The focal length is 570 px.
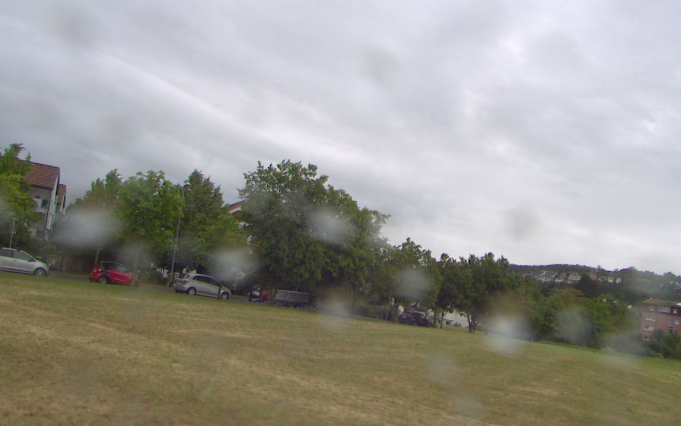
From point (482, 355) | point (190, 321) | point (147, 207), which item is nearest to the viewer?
point (190, 321)

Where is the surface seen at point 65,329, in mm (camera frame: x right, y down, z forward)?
(-4871, 2000, 10149)

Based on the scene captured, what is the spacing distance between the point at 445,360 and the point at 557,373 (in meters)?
4.27

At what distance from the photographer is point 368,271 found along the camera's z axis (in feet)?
153

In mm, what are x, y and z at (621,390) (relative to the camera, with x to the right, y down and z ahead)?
(7535, 4546, 14604)

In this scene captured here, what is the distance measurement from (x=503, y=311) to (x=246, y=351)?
52.9m

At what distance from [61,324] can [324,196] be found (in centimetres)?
3528

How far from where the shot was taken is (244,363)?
9096mm

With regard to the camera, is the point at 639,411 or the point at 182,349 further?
the point at 639,411

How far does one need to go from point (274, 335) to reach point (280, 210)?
79.6 feet

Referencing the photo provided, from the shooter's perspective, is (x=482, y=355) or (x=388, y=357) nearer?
(x=388, y=357)

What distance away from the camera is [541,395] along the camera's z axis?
10842mm

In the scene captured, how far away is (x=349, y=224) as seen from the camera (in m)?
44.4

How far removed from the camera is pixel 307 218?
42.0 m

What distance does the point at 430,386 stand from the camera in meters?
9.74

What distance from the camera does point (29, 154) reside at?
47.5m

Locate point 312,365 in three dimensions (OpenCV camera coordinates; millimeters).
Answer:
(-508, 2690, 10265)

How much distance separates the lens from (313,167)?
44.4m

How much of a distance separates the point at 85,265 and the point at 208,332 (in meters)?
40.9

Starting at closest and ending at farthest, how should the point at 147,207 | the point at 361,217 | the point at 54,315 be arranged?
the point at 54,315 < the point at 147,207 < the point at 361,217

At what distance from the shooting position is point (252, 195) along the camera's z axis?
42074 mm

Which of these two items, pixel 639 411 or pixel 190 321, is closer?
pixel 639 411

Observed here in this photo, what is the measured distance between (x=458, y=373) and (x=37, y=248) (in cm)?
4532
